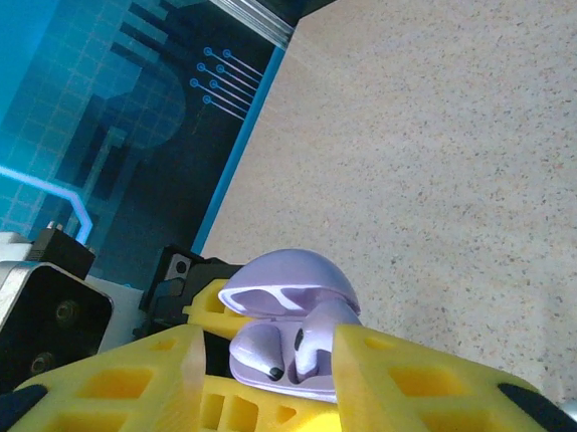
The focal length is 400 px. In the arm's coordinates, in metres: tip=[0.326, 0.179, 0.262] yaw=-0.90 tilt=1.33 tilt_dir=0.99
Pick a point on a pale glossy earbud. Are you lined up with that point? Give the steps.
Pale glossy earbud: pixel (315, 336)
Going straight down, the gripper lands at: (308, 354)
Error right in the picture ≈ 0.003 m
Error up in the picture ≈ 0.004 m
Picture right, in the arm's axes = (cos(yaw), sin(yaw)) = (cos(-0.90), sin(-0.90)) = (0.622, -0.783)
Picture up, in the arm's axes = (-sin(yaw), cos(yaw)) = (0.783, 0.622)
Move = error right × picture right + error up × picture up = 0.003 × (0.622, -0.783) + 0.004 × (0.783, 0.622) = (0.005, 0.000) m
New position = tip + move = (0.326, 0.179) + (0.005, 0.000) = (0.331, 0.179) m
Distance to move = √(0.005² + 0.000²) = 0.005 m
Lined up (within 0.02 m)? 0.005 < 0.02, so yes
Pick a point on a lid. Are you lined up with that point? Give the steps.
Lid: pixel (285, 282)
Going straight down, the gripper lands at: (308, 354)
Error right in the picture ≈ -0.001 m
Error up in the picture ≈ 0.019 m
Picture right, in the arm's axes = (cos(yaw), sin(yaw)) = (cos(-0.90), sin(-0.90)) = (0.622, -0.783)
Picture up, in the arm's axes = (-sin(yaw), cos(yaw)) = (0.783, 0.622)
Move = error right × picture right + error up × picture up = -0.001 × (0.622, -0.783) + 0.019 × (0.783, 0.622) = (0.014, 0.013) m
New position = tip + move = (0.326, 0.179) + (0.014, 0.013) = (0.340, 0.192) m
Distance to move = √(0.014² + 0.013²) = 0.019 m
Lined up (within 0.02 m)? 0.019 < 0.02, so yes
